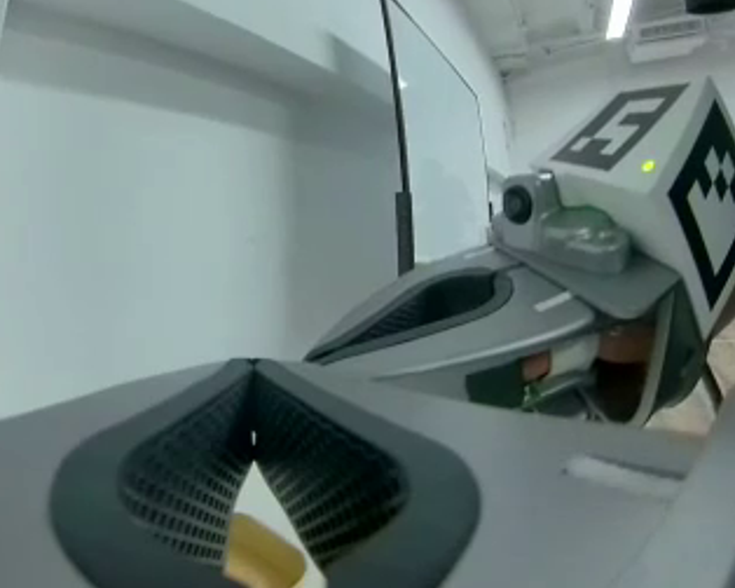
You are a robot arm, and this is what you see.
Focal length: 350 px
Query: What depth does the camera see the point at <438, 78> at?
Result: approximately 108.4 centimeters
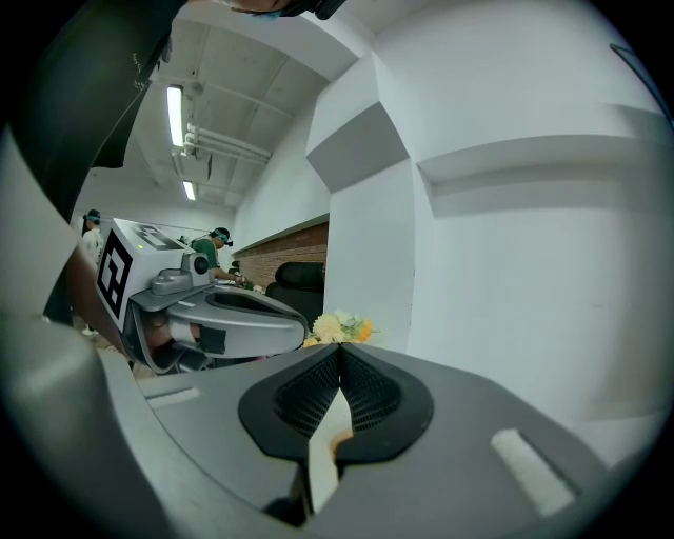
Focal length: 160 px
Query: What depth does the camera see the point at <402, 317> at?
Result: approximately 41.5 centimeters
